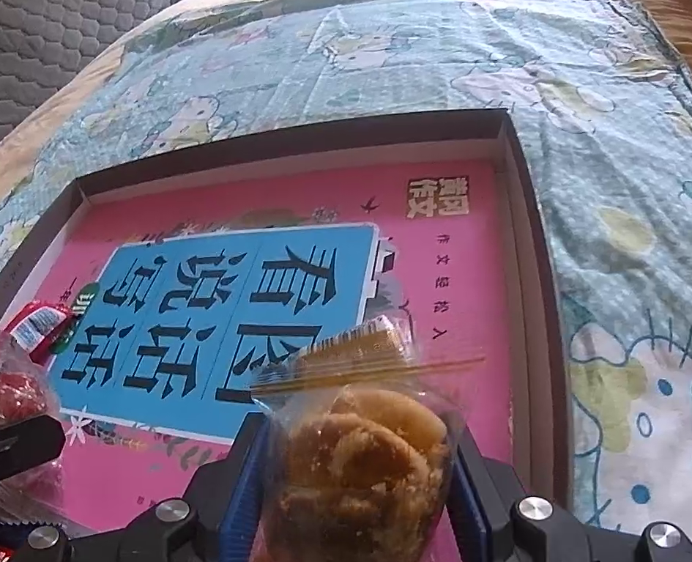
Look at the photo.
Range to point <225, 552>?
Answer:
Maybe 6.8 centimeters.
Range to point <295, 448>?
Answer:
Maybe 9.7 centimeters.
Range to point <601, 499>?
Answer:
Maybe 10.6 centimeters.
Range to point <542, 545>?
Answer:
Maybe 6.3 centimeters.
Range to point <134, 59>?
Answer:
Maybe 55.4 centimeters.
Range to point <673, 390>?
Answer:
Maybe 12.9 centimeters.
